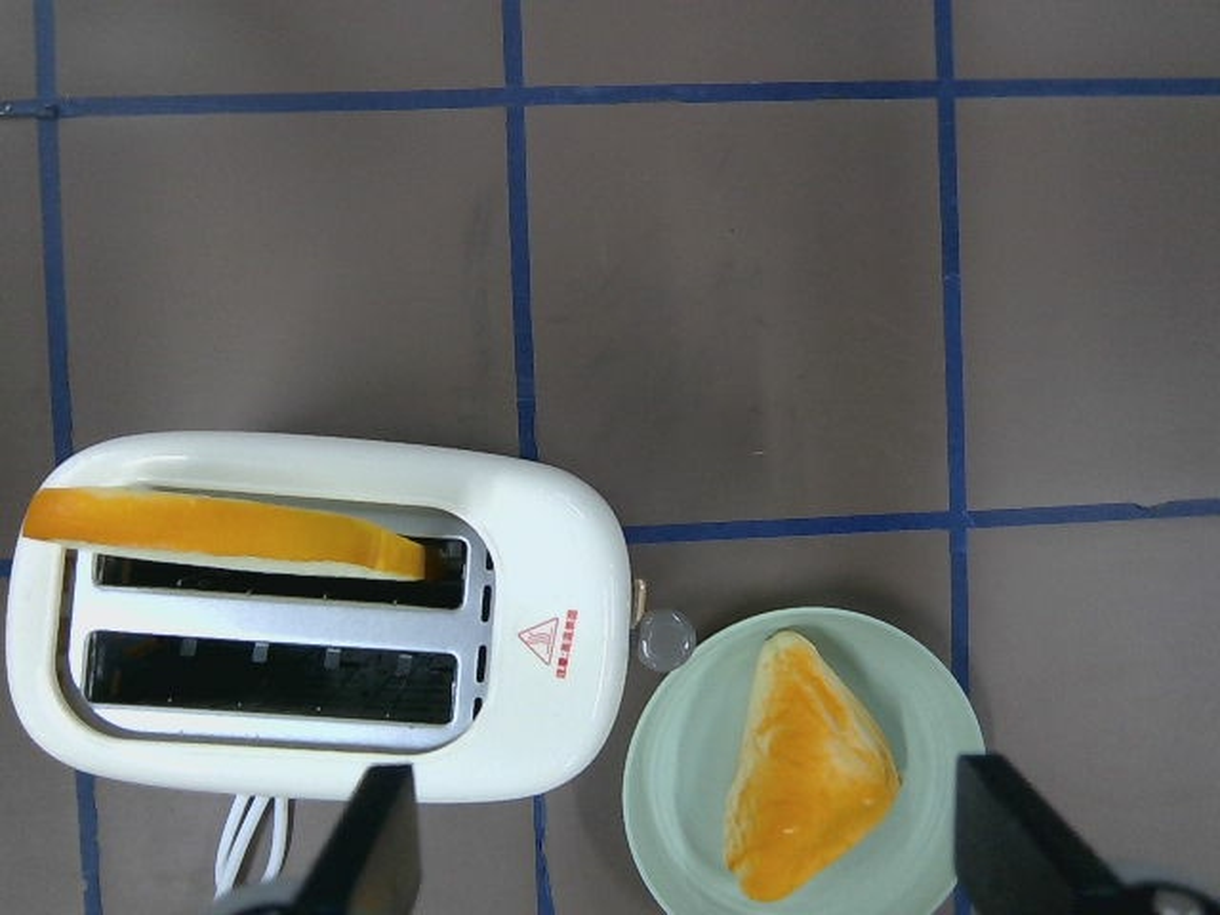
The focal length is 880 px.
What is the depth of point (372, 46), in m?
0.465
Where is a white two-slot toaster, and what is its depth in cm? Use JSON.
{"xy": [172, 675], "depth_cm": 34.8}
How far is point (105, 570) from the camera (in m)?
0.316
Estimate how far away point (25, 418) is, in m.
0.461
